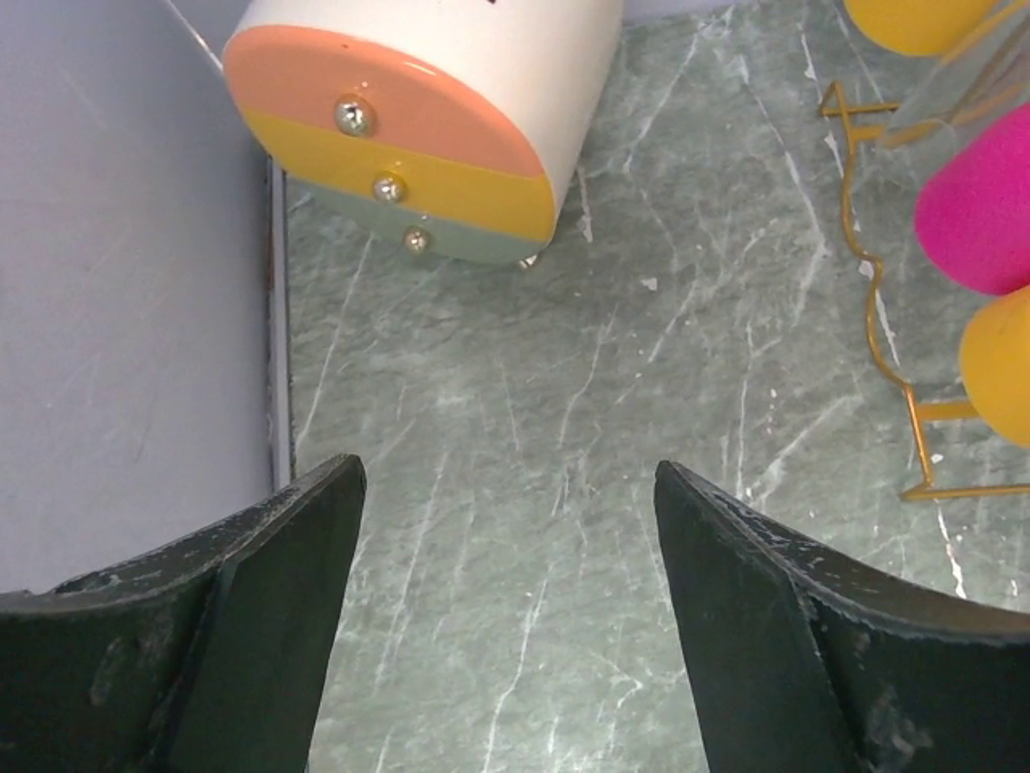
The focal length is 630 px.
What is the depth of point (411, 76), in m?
0.330
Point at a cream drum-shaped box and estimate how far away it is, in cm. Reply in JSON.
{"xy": [435, 116], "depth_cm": 35.4}
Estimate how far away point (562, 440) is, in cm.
51.8
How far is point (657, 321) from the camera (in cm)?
53.2
